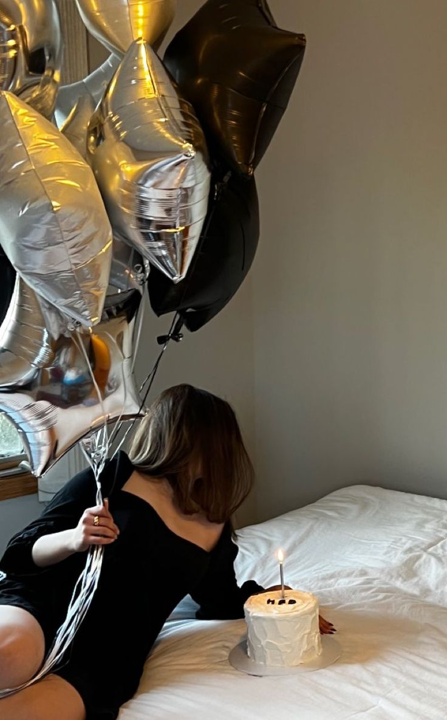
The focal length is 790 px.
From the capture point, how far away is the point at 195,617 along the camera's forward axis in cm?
155

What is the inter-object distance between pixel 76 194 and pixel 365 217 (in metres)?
1.69

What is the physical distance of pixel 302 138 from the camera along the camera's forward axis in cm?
267

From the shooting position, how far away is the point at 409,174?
7.73 ft

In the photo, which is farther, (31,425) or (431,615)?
(431,615)

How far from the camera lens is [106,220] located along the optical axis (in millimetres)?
977

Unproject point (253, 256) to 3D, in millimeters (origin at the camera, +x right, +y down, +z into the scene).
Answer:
(50, -172, 1303)

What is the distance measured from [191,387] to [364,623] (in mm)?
539

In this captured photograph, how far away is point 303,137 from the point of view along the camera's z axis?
2662mm

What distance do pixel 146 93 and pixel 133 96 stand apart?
0.02 m

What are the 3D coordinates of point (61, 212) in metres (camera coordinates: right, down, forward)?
(-0.19, -0.17, 0.92)

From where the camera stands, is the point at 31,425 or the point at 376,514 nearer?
the point at 31,425

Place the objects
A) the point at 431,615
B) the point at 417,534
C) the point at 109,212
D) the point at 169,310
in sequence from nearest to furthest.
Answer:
the point at 109,212
the point at 169,310
the point at 431,615
the point at 417,534

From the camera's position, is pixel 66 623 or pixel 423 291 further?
pixel 423 291

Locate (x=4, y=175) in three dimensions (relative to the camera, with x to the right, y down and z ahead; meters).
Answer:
(-0.26, -0.22, 0.92)

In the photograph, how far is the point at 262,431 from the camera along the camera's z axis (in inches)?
113

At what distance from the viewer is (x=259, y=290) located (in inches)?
113

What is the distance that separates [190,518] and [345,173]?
1475mm

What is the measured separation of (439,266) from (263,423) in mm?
911

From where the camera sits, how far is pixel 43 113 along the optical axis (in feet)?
3.56

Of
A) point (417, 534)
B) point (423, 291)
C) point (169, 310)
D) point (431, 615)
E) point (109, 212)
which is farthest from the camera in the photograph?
point (423, 291)

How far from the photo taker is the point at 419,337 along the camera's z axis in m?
2.37

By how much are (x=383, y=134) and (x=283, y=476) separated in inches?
47.9
